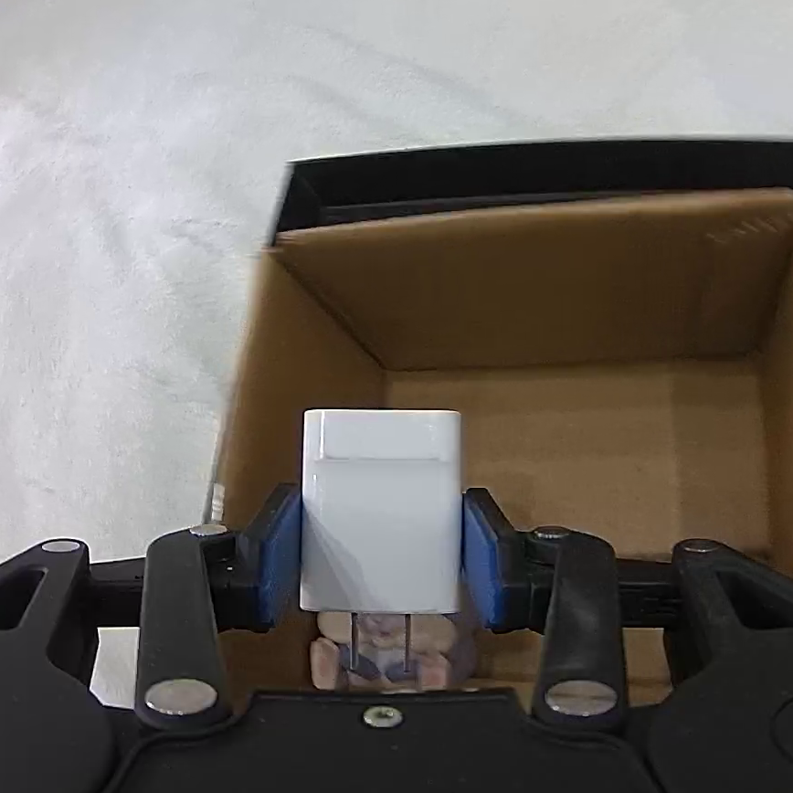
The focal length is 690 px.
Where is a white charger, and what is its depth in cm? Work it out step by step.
Position in the image: (381, 475)
Endpoints: (379, 612), (383, 410)
Span in pixels = √((383 − 379)² + (612 − 410)²) = 202 px
Real span ≈ 3.9 cm
Depth = focal length × real span / span in pixels = 690 × 3.9 / 202 = 13.3 cm
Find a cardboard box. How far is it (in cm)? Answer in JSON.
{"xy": [645, 367], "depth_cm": 22.2}
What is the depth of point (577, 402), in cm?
22.6
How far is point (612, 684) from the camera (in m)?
0.06
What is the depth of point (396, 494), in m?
0.12
